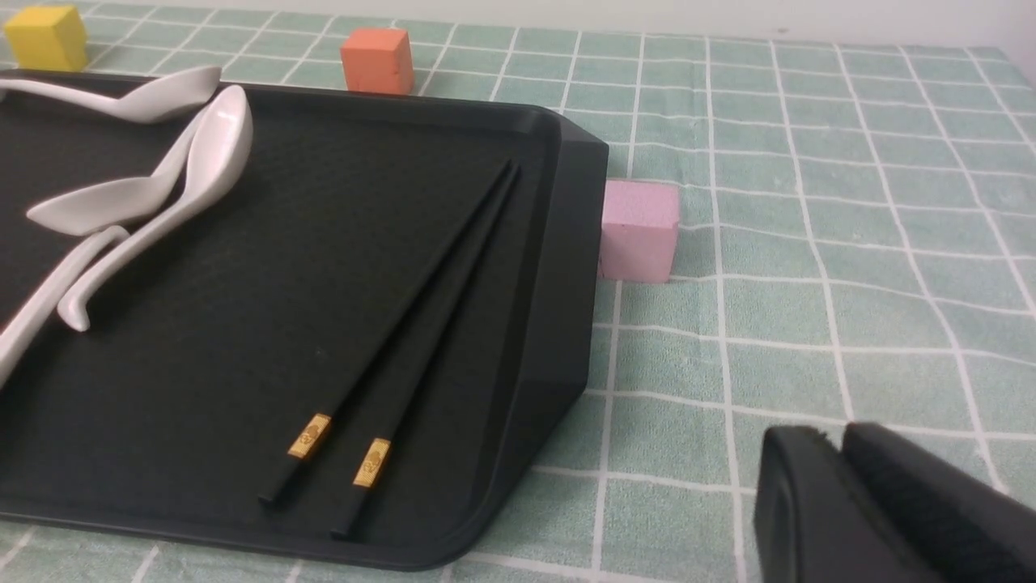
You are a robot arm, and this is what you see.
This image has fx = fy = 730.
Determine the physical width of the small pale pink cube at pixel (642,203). 3.2 centimeters.
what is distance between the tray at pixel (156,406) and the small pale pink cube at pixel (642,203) 21.3 centimeters.
